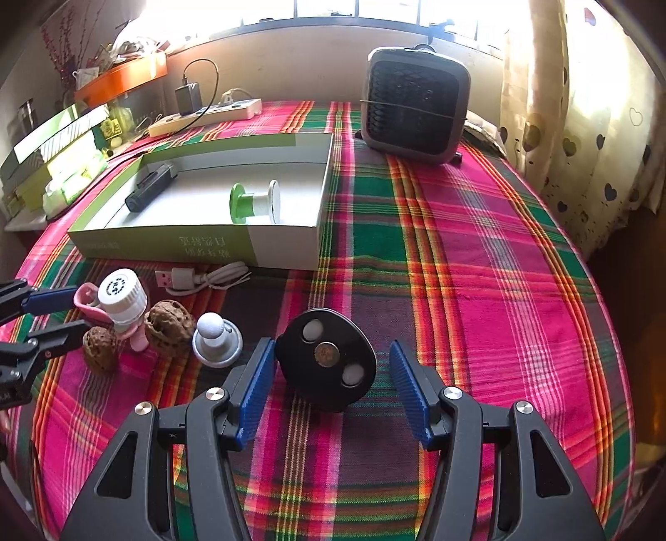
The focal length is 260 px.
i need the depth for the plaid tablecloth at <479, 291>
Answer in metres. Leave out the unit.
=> 0.149
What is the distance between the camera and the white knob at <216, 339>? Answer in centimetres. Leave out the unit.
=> 10.9
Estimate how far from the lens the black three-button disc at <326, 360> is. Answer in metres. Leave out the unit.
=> 0.105
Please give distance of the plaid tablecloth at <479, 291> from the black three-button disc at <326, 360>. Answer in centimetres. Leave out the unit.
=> 11.2
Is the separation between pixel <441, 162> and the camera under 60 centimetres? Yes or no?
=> Yes
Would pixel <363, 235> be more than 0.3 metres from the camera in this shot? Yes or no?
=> No
